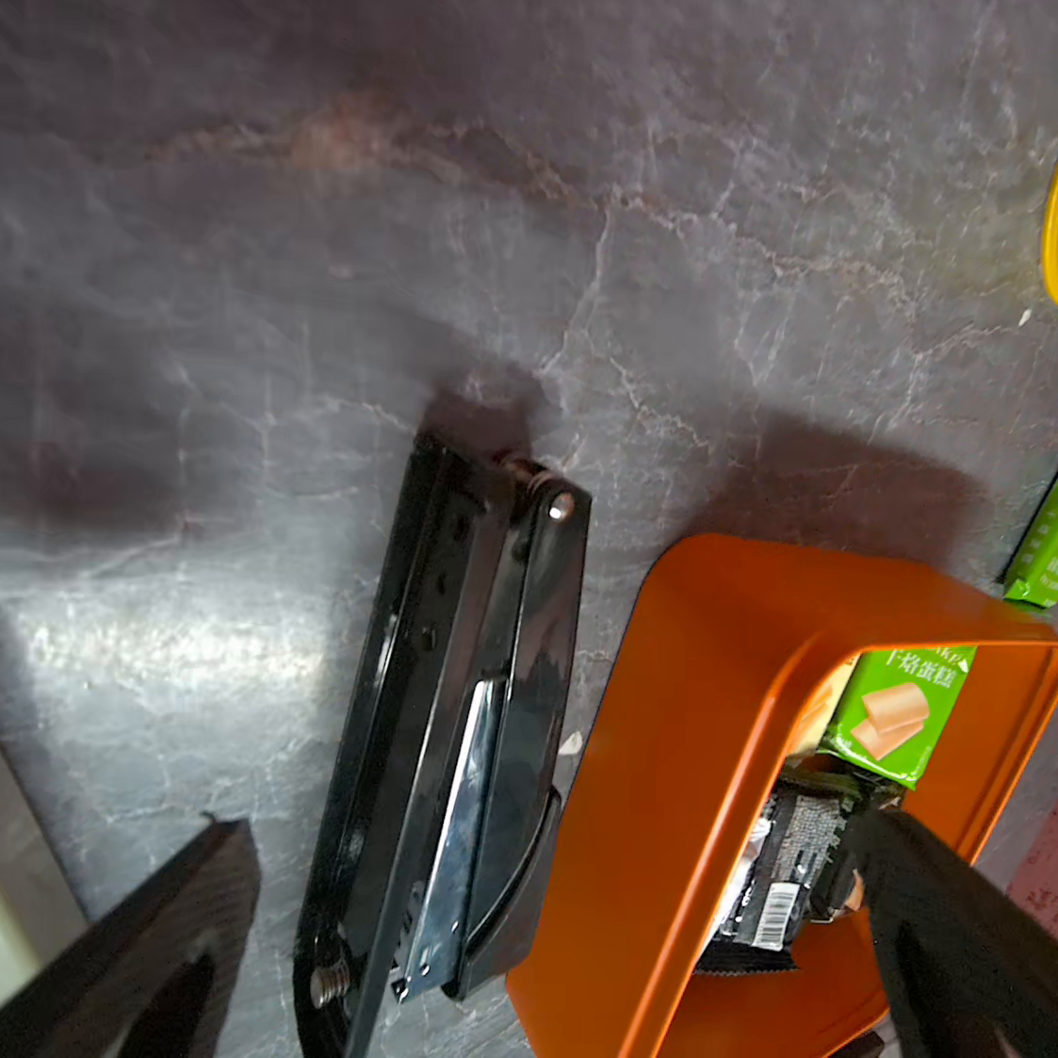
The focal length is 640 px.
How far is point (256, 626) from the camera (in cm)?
13.8
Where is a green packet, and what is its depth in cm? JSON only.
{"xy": [902, 691], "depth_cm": 25.3}
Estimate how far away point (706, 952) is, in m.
0.240
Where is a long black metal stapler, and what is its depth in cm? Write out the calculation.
Position in the image: (437, 871)
Opposite edges: (341, 739), (559, 788)
Apparent span = sqrt((559 - 341)^2 + (788 - 739)^2) = 223 px
Real span: about 5.7 cm
Depth = focal length * real span / apparent span = 640 * 5.7 / 223 = 16.4 cm
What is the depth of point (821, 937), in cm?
30.5
